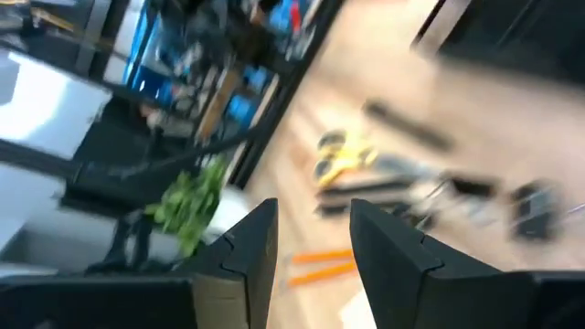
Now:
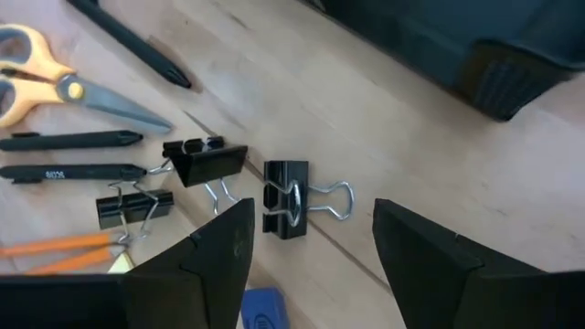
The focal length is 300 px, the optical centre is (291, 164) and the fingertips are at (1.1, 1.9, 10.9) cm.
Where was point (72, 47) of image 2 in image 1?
[369, 136]
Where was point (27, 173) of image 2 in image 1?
[333, 209]
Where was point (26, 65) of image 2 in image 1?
[340, 150]
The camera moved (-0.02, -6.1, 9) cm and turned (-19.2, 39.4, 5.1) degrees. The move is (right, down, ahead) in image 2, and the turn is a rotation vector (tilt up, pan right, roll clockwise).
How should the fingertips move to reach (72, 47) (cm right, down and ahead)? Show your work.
Match in image 1: (369, 136)
Lens distortion: small
Without the rotation = (369, 136) rotated by (19.2, -39.4, -5.1) degrees = (138, 19)
Parallax in x = 138 - 72 = 66 px
Pixels from centre = 138 - 291 = -153 px
Depth = (focal length * move right - pixels from centre * move ahead) / parallax = (300 * (-0.02) - (-153) * 9) / 66 = (-6 - (-1377)) / 66 = 1371 / 66 = 20.8 cm
Right of the camera ~ -15.5 cm
Down from the camera ~ -8.2 cm
From the fingertips = (right, down, depth) - fingertips = (-15.5, -8.2, 20.8) - (1.1, 1.9, 10.9) = (-16.6, -10.1, 9.9) cm
If I closed now, would that point be between the fingertips? no
